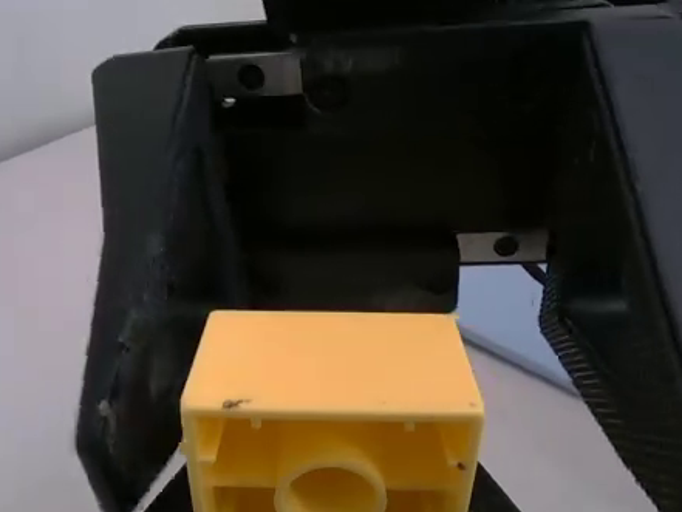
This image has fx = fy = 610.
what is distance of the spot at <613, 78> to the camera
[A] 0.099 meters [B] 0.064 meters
A
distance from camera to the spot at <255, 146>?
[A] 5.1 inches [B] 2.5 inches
A
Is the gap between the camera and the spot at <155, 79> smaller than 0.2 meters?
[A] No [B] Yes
B
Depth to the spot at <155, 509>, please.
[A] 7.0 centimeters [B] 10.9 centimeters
A
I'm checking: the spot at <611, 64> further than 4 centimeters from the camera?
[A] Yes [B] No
A
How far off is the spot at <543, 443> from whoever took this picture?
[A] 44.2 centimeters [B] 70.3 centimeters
A
